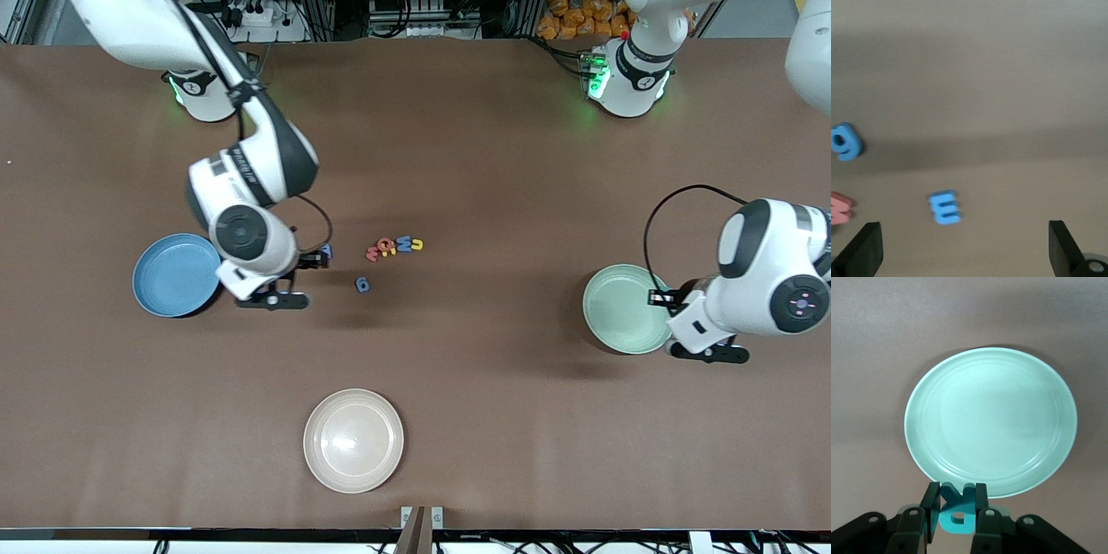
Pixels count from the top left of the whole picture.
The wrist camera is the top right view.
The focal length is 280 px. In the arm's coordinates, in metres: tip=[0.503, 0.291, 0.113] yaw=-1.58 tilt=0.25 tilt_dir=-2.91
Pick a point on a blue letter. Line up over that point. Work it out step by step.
Blue letter: pixel (944, 206)
Where the gripper would land: (964, 143)
Offset right in the image ≈ -0.023 m
Offset up in the image ≈ -0.068 m
Image right, in the arm's axes = (cos(yaw), sin(yaw)) = (cos(-1.58), sin(-1.58)) = (-0.009, -1.000)
Image up, in the arm's axes = (-sin(yaw), cos(yaw)) = (1.000, -0.009)
Move = offset right × image right + offset up × image up = -0.023 × (-0.009, -1.000) + (-0.068) × (1.000, -0.009) = (-0.068, 0.024) m
Goal = tip + move = (0.503, 0.291) + (-0.068, 0.024) = (0.435, 0.315) m
Length of the move = √((-0.068)² + 0.024²) = 0.072 m
Lined up before moving (within 0.02 m)? 0.072 ≥ 0.02, so no
